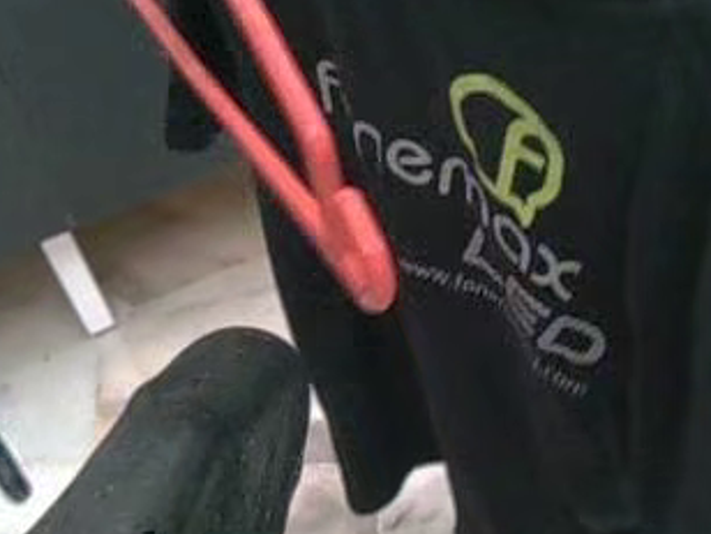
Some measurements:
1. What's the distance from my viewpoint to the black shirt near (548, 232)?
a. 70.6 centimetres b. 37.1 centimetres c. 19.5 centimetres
b
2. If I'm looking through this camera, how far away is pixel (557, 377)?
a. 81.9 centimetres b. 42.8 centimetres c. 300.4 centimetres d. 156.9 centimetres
b
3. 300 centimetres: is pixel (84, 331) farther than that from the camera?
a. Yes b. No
b
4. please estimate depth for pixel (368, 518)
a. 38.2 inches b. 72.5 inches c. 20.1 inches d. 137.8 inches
a
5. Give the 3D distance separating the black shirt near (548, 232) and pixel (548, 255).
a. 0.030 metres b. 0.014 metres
b
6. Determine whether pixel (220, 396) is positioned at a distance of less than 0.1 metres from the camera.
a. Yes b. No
a
